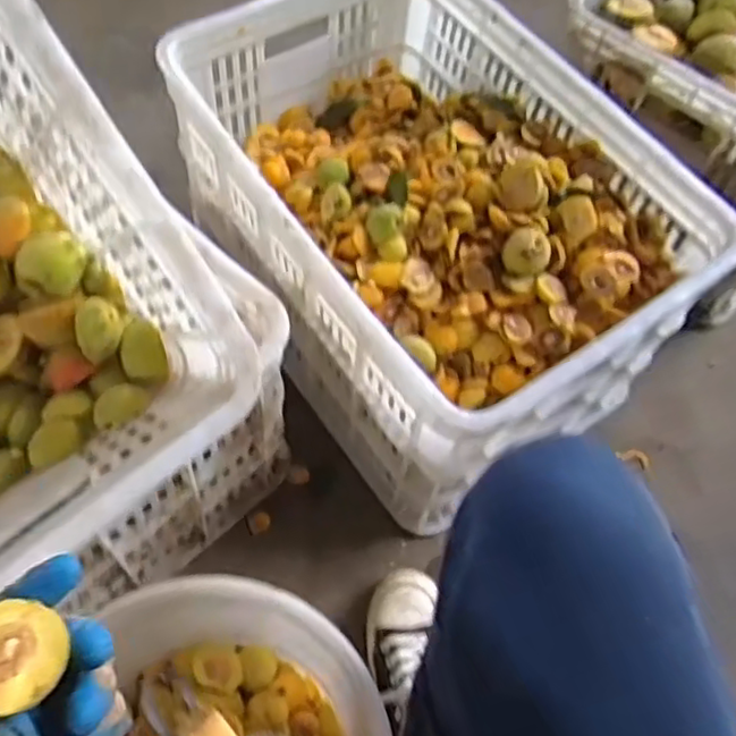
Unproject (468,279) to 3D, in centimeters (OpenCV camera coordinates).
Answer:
(9.7, -8.5, 71.1)

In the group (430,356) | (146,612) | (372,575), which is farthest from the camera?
(372,575)

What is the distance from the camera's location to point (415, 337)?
0.706 m

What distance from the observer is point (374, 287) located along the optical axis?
715mm

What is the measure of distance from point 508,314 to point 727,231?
207 mm

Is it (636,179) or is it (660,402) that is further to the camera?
(660,402)

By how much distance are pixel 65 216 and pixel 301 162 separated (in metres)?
0.324

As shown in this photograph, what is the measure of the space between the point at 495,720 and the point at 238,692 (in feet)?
1.072

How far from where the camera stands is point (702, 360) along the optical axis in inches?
37.58

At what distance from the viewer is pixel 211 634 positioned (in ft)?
2.221

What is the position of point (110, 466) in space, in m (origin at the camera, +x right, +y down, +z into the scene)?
(-0.172, 0.066, 0.484)

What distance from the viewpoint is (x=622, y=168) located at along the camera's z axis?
753 millimetres

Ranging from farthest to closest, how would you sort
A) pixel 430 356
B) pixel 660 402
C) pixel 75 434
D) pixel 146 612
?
1. pixel 660 402
2. pixel 430 356
3. pixel 75 434
4. pixel 146 612

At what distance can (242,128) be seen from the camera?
2.834ft

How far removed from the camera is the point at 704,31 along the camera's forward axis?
820mm

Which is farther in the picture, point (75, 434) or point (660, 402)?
point (660, 402)

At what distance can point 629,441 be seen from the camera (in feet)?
2.999

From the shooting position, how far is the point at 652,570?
14.14 inches

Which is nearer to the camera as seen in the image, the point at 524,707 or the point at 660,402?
the point at 524,707

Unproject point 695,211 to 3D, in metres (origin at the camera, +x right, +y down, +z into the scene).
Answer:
(0.307, -0.147, 0.698)

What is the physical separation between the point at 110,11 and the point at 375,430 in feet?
2.963

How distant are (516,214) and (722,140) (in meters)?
0.251

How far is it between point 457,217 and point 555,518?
0.426 metres
